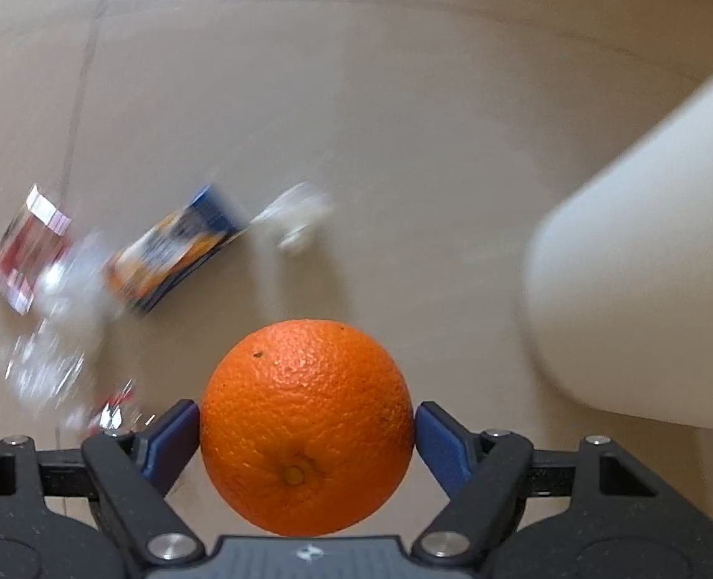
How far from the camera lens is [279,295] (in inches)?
14.26

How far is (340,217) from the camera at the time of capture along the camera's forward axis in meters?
0.384

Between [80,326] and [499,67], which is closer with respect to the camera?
[80,326]

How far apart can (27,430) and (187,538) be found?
0.355 meters

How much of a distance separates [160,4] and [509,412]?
53.8cm

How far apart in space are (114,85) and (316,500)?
0.424 metres

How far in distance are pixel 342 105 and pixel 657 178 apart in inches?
11.36

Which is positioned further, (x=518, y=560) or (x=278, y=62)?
(x=278, y=62)

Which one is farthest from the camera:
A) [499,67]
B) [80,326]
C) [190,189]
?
[499,67]

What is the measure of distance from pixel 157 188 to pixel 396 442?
0.320 meters

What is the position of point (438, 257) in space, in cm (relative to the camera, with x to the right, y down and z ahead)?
(7.0, -2.7, 39.3)

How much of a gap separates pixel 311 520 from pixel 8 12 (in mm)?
633

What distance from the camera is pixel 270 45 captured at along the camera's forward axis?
412 mm

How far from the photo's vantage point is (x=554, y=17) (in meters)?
0.505

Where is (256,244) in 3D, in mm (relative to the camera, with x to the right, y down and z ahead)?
(-80, -37, 366)

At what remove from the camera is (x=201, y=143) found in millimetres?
377

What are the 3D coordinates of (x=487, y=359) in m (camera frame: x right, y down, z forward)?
(0.111, 0.058, 0.383)

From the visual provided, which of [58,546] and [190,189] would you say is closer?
[58,546]

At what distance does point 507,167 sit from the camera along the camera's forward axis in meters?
0.427

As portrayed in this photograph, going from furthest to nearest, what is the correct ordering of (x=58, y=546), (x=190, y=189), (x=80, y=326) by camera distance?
1. (x=190, y=189)
2. (x=80, y=326)
3. (x=58, y=546)

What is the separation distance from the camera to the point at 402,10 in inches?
17.89

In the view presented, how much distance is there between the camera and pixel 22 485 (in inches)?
2.57

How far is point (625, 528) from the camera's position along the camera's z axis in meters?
0.060
